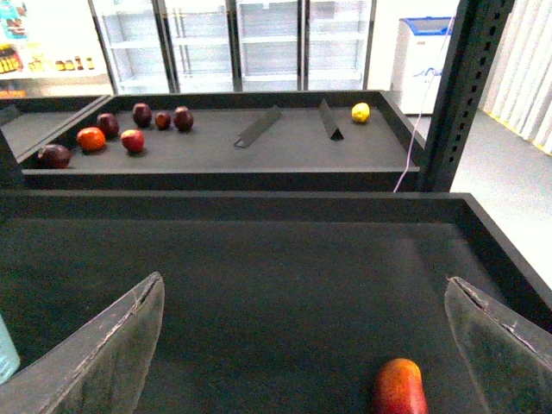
* **depth reading for the spot at (141,116):** 1296 mm
* **the lemon seen at (360,111) camera depth:** 1271 mm
* **depth of the dark post seen at (456,85):** 633 mm
* **distance from the dark post seen at (456,85) to the lemon seen at (360,111):** 653 mm
